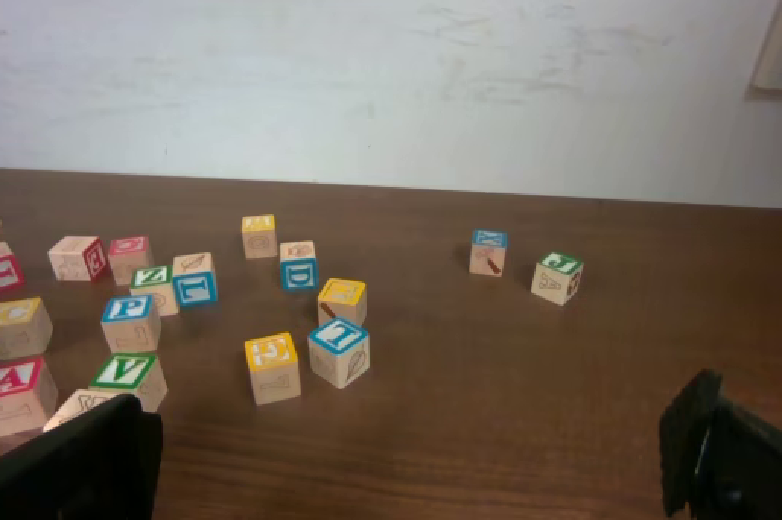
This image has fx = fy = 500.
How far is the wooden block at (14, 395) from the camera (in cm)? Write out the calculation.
Real span ≈ 4.1 cm
Edge pixels: (6, 365), (24, 430)
Span in the image = sqrt((24 - 6)^2 + (430 - 365)^2) = 67 px
Depth = focal length * real span / span in the image = 500 * 4.1 / 67 = 30.6 cm
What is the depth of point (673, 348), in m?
0.378
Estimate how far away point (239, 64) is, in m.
0.580
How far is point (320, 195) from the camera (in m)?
0.612
